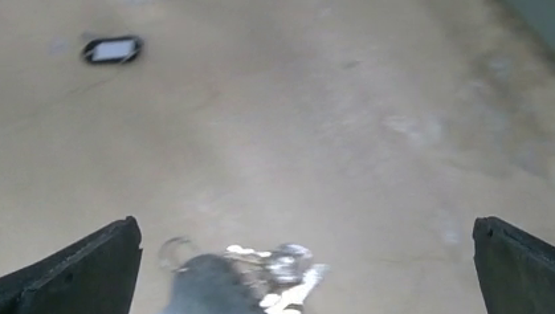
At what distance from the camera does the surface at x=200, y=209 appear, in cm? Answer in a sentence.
Along the camera's viewing axis, the surface at x=200, y=209 is 39 centimeters out.
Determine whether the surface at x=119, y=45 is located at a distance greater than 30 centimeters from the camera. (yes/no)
Yes.
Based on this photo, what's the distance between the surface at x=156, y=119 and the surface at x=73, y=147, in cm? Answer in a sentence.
A straight line from the surface at x=156, y=119 to the surface at x=73, y=147 would be 6 centimeters long.
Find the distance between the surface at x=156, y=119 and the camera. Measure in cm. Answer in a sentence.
The surface at x=156, y=119 lies at roughly 42 centimeters from the camera.
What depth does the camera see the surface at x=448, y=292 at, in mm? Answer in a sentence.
The surface at x=448, y=292 is at a depth of 354 millimeters.
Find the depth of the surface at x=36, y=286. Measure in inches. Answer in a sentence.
From the viewpoint of this photo, the surface at x=36, y=286 is 4 inches away.
